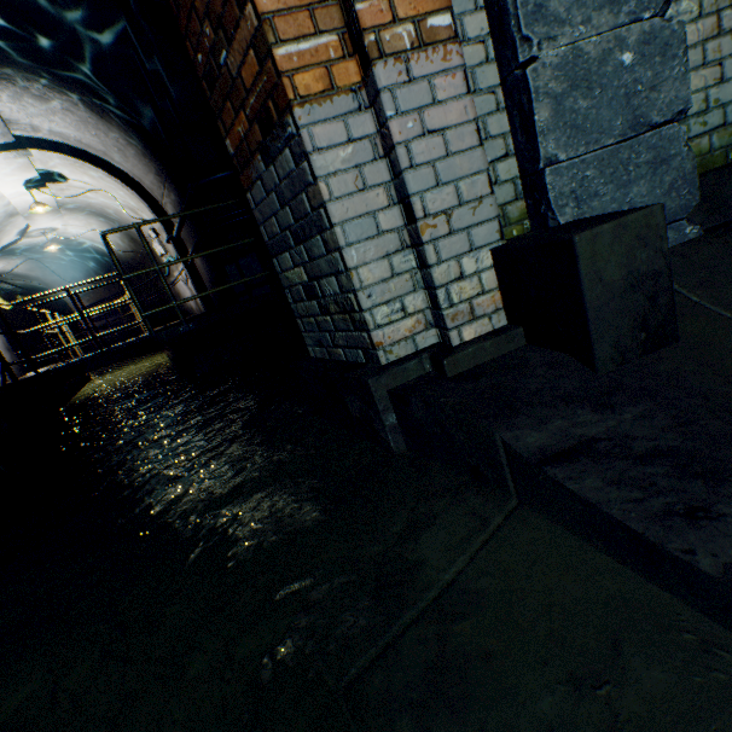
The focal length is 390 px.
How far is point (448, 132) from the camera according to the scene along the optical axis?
1.49 m

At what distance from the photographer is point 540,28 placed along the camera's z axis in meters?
1.40

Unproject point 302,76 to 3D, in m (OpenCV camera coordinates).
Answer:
(-0.24, -1.10, 1.47)

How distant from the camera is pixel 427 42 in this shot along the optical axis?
1412 millimetres

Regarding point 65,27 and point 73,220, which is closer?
point 65,27

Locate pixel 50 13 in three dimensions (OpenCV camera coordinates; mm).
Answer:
(-3442, -3842, 4300)

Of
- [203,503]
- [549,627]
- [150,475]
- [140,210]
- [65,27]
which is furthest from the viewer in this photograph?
[140,210]

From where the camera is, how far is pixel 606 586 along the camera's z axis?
2.94ft

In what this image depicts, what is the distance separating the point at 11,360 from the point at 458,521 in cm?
1333

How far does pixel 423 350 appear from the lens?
1.77 meters

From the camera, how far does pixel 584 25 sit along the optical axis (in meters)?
1.42

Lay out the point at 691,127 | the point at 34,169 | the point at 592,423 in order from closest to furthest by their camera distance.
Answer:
the point at 592,423
the point at 691,127
the point at 34,169

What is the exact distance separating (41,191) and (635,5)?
1130 centimetres

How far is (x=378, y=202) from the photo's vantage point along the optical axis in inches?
64.4

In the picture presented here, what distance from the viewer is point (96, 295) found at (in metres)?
15.6

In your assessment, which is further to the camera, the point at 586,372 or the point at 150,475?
the point at 150,475

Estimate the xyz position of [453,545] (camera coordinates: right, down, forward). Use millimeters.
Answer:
(276, 563, 1205)

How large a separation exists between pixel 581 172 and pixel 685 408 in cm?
102

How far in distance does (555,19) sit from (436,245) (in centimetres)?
89

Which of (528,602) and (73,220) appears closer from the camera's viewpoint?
(528,602)

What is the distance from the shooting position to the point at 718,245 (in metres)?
1.61

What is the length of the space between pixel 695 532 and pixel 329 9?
78.2 inches
